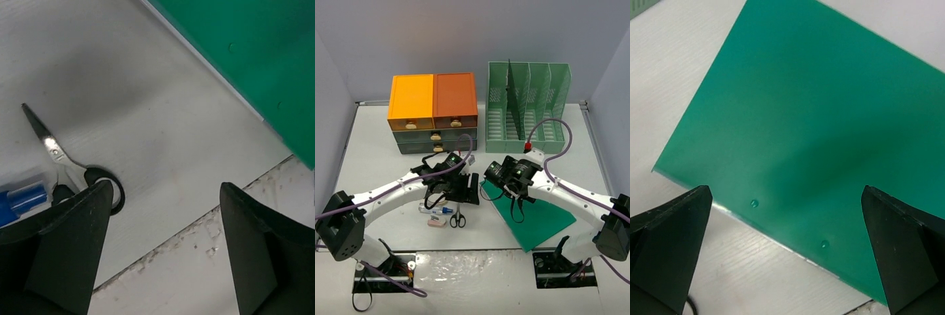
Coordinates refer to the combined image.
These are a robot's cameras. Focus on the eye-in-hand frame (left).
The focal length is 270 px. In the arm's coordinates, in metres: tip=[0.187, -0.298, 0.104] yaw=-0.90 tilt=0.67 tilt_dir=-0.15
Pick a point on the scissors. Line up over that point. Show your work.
Scissors: at (62, 161)
Spot straight below the gripper: (118, 137)
Error right in the picture ≈ -0.044 m
Error up in the picture ≈ -0.011 m
Picture right, in the arm's axes = (cos(yaw), sin(yaw)) = (cos(-0.90), sin(-0.90)) = (0.622, -0.783)
Picture up, in the arm's axes = (-sin(yaw), cos(yaw)) = (0.783, 0.622)
Move = error right * picture right + error up * picture up = -0.044 * (0.622, -0.783) + (-0.011) * (0.783, 0.622) = (-0.036, 0.028) m
Target = tip + move = (0.187, -0.298) + (-0.036, 0.028) = (0.151, -0.270) m
Distance to move = sqrt((-0.036)^2 + 0.028^2) = 0.046 m
Lined up already (within 0.02 m)? 0.046 >= 0.02, so no
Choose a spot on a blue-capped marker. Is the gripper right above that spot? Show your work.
Blue-capped marker: at (12, 202)
Spot straight below the gripper: (118, 137)
Error right in the picture ≈ -0.082 m
Error up in the picture ≈ -0.026 m
Picture right, in the arm's axes = (cos(yaw), sin(yaw)) = (cos(-0.90), sin(-0.90)) = (0.622, -0.783)
Picture up, in the arm's axes = (-sin(yaw), cos(yaw)) = (0.783, 0.622)
Move = error right * picture right + error up * picture up = -0.082 * (0.622, -0.783) + (-0.026) * (0.783, 0.622) = (-0.071, 0.048) m
Target = tip + move = (0.187, -0.298) + (-0.071, 0.048) = (0.116, -0.250) m
Distance to move = sqrt((-0.071)^2 + 0.048^2) = 0.086 m
Lined up (within 0.02 m)? 0.086 >= 0.02, so no
